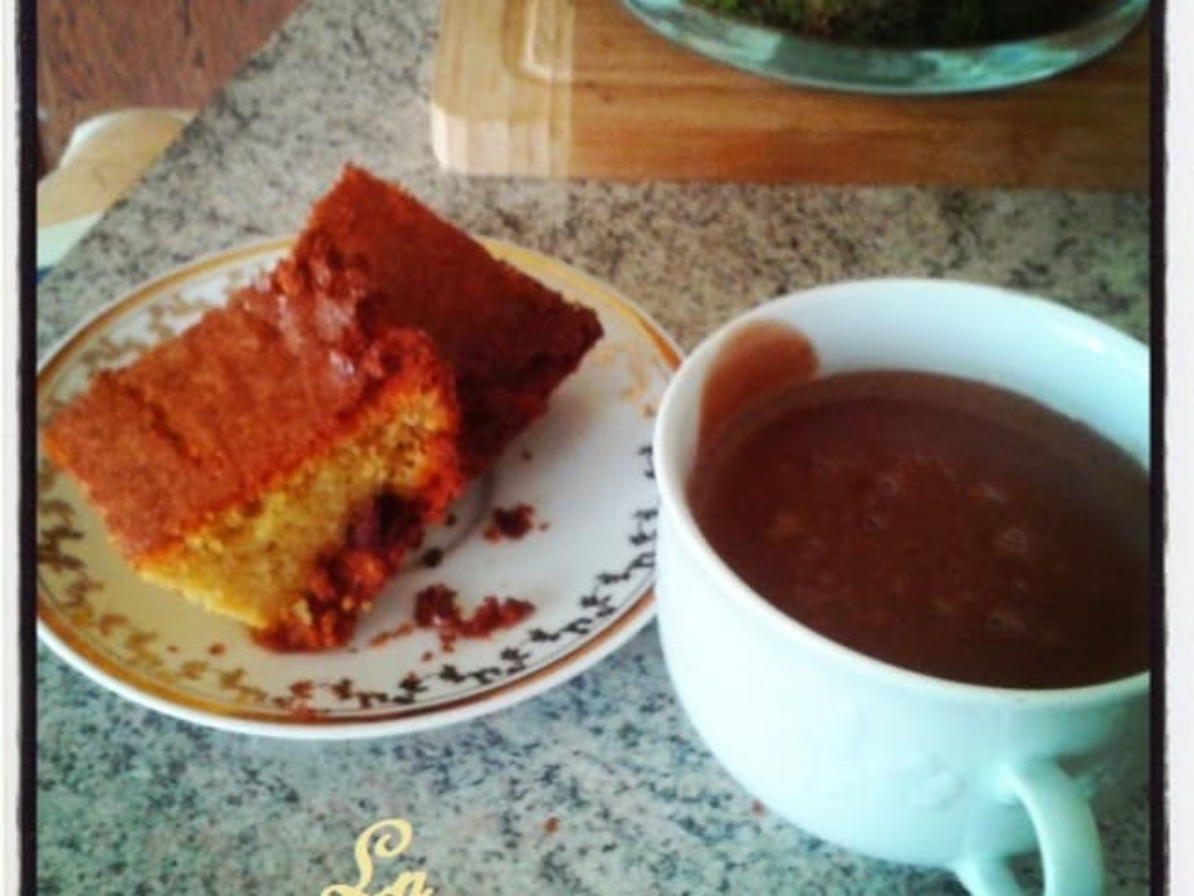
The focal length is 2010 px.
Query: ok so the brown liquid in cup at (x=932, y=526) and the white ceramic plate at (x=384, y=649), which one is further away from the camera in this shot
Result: the white ceramic plate
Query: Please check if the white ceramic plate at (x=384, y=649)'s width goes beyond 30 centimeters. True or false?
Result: false
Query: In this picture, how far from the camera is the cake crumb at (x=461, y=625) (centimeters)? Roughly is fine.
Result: 46 centimeters
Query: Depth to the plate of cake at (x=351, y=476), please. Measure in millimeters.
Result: 467 millimeters
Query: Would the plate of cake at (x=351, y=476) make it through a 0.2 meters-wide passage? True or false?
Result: true
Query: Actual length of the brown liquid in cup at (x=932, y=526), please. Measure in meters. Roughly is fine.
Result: 0.09 meters
